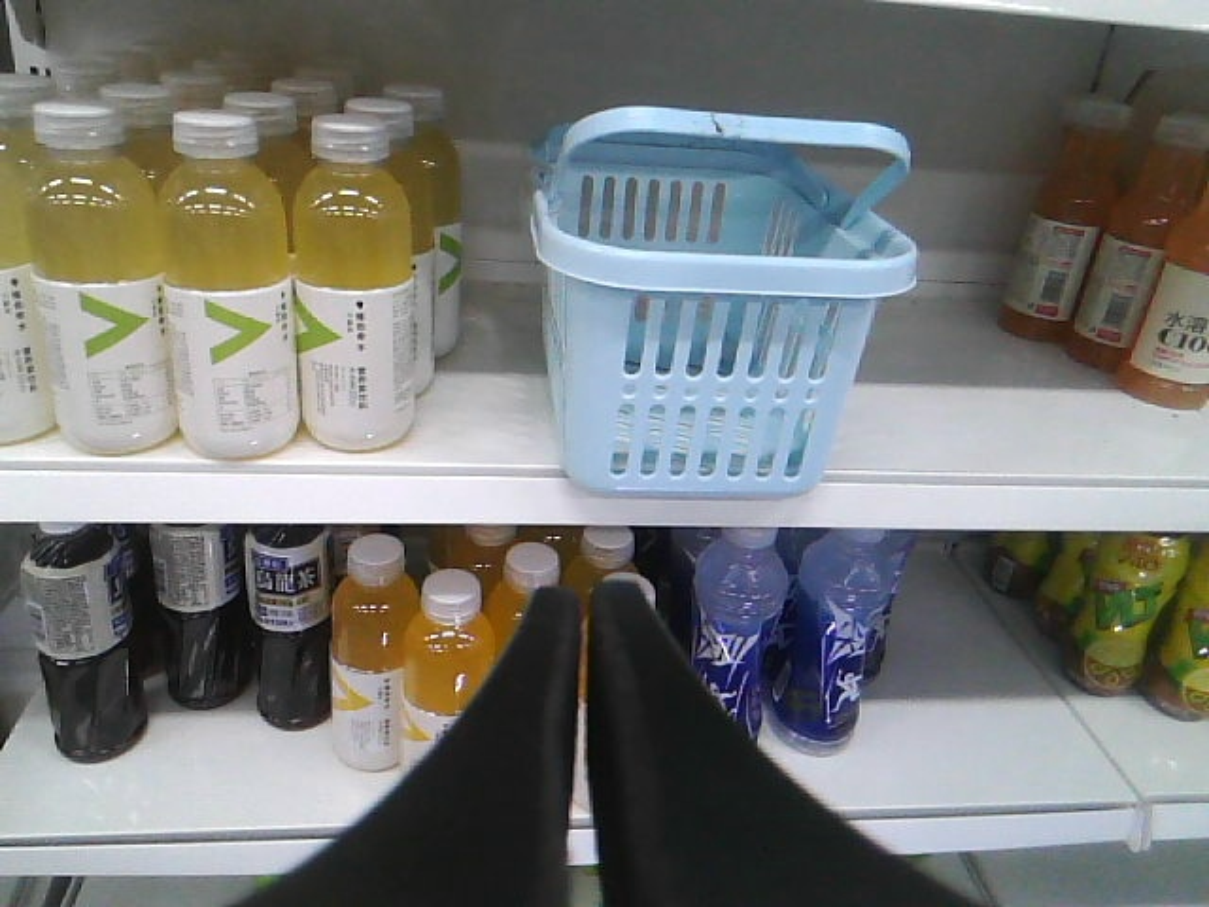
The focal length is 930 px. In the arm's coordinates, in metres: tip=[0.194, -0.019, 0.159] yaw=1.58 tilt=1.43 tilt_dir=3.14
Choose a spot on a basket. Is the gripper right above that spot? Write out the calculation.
Basket: at (699, 409)
Spot straight below the gripper: below the image
Gap right in the image ≈ 0.087 m
Gap up in the image ≈ 0.343 m
Image right, in the arm's axes = (cos(yaw), sin(yaw)) = (cos(1.58), sin(1.58)) = (-0.009, 1.000)
Image up, in the arm's axes = (-sin(yaw), cos(yaw)) = (-1.000, -0.009)
Move = gap right · image right + gap up · image up = 0.087 · (-0.009, 1.000) + 0.343 · (-1.000, -0.009) = (-0.344, 0.084) m
Goal = tip + move = (0.194, -0.019) + (-0.344, 0.084) = (-0.150, 0.065) m
Length of the move = √((-0.344)² + 0.084²) = 0.354 m
Lined up (within 0.02 m)? 0.354 ≥ 0.02, so no
